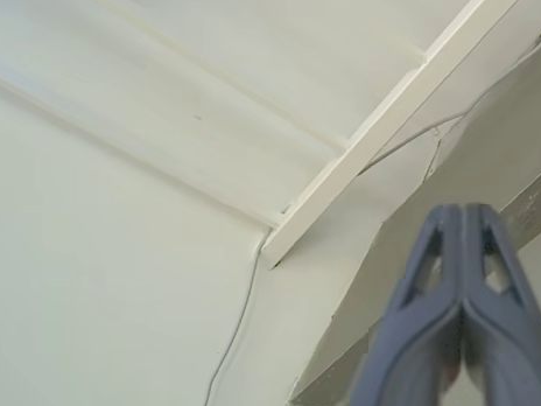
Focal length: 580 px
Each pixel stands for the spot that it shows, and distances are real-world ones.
Between the spot at pixel (268, 340) and the spot at pixel (294, 184), the distance is 27.3 cm.
Judging by eye, the spot at pixel (188, 281) is 100.7 cm from the camera.
From the lens, the spot at pixel (294, 184) is about 104.9 cm away.
